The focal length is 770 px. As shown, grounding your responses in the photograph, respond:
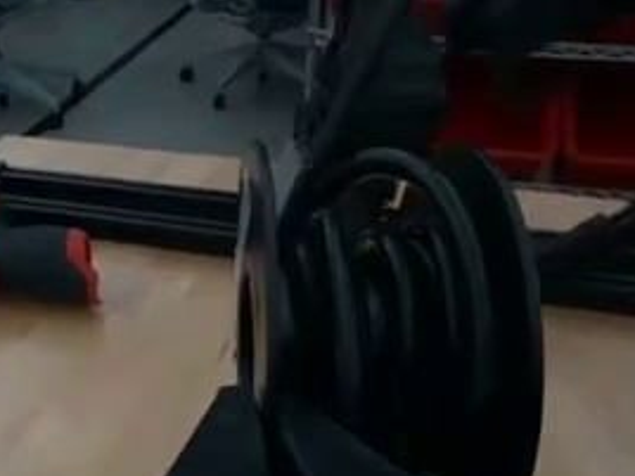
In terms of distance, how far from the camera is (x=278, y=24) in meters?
3.264

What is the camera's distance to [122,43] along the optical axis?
3.744 metres

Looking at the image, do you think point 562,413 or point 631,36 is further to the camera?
point 631,36

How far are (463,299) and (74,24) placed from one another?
14.019 feet

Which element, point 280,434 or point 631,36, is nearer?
point 280,434

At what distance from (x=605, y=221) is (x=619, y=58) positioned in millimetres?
1357

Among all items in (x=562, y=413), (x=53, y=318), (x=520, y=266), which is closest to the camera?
(x=520, y=266)

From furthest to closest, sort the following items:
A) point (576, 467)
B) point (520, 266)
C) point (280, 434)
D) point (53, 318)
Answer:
point (53, 318), point (576, 467), point (520, 266), point (280, 434)

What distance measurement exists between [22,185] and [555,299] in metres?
0.447

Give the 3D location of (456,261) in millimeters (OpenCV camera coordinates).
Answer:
(20, 4, 121)

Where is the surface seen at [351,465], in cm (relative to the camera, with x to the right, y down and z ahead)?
(0.3, 2.4, 8.1)

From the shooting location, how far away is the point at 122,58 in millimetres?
3572

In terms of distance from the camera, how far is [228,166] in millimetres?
743

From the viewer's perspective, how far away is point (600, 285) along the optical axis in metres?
0.568

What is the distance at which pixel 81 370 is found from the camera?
0.468m

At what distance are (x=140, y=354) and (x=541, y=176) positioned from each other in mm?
1537

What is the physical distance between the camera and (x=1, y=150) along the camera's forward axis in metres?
0.755

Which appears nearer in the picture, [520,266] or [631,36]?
[520,266]

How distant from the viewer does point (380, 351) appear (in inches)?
4.70

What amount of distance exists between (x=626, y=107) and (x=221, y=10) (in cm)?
183.2

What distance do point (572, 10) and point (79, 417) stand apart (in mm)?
347

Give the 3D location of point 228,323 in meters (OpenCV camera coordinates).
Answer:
(-0.062, 0.059, 0.525)

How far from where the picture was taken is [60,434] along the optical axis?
0.417 m
